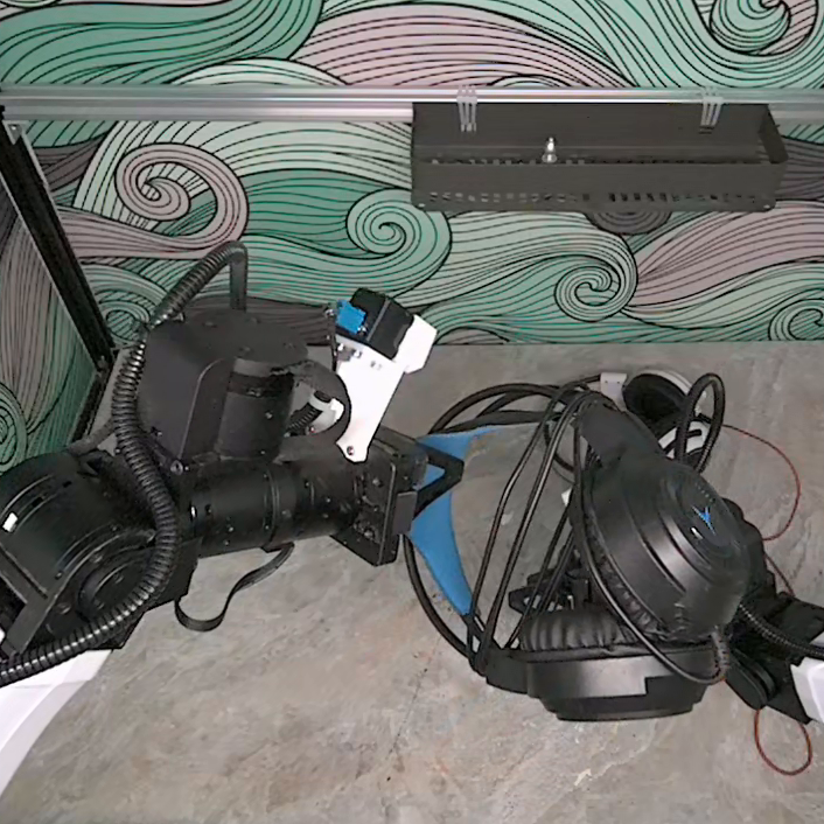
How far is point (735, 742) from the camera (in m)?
0.88
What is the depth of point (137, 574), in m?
0.37
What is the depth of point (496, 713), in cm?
89.5
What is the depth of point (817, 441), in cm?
114.8
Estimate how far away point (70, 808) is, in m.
0.83
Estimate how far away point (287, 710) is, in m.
0.90
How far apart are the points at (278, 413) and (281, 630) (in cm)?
61.6
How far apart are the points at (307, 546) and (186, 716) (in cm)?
23.2
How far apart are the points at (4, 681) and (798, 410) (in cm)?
106.8
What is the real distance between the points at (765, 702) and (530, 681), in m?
0.28
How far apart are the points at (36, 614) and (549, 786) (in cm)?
63.4
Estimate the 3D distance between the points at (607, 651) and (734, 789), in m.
0.55
